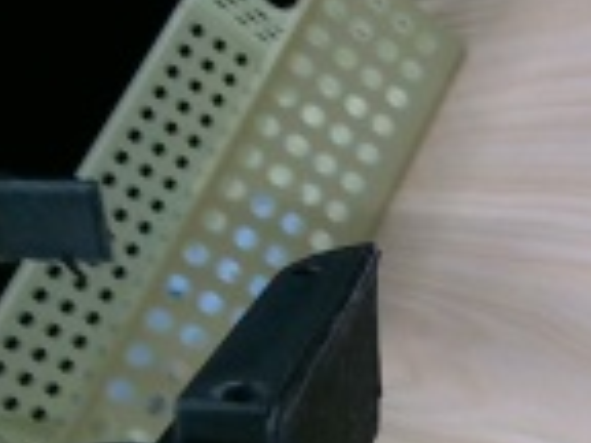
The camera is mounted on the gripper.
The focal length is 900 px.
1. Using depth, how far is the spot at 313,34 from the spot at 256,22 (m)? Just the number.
0.174
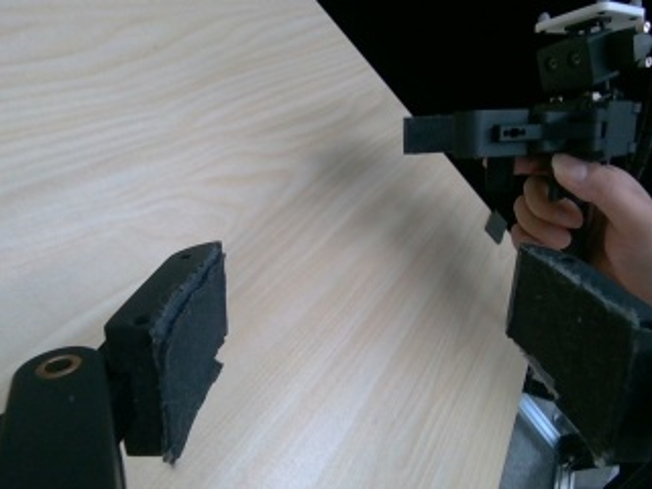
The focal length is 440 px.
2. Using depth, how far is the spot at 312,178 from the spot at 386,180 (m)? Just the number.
0.082
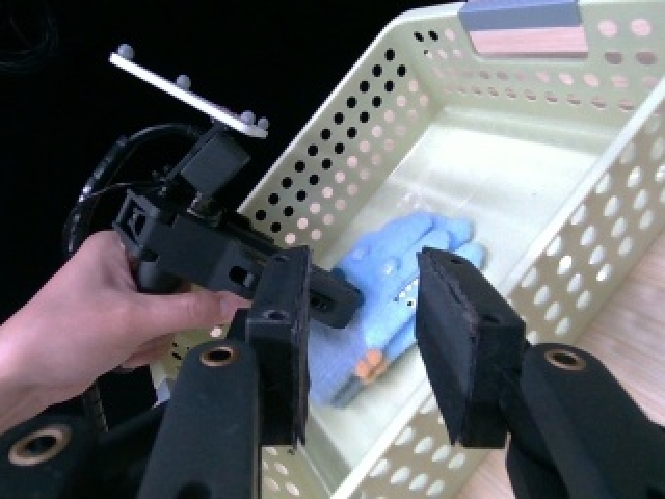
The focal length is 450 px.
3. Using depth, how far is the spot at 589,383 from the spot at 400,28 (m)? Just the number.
0.310
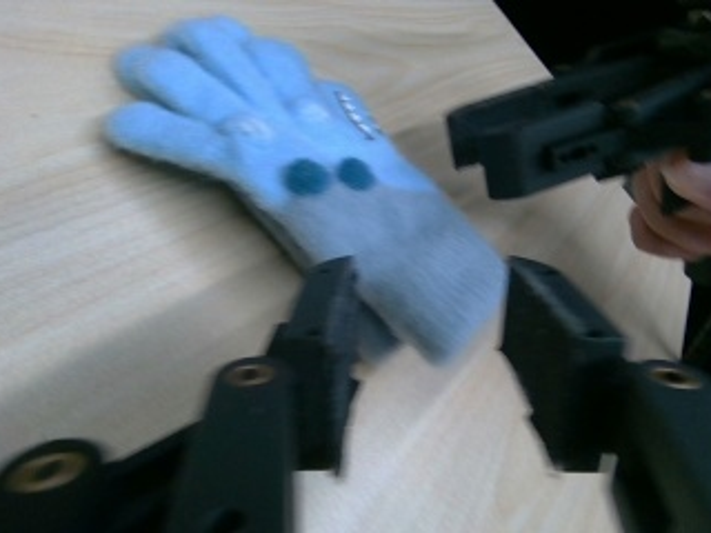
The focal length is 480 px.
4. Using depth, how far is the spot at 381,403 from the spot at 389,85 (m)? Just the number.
0.165
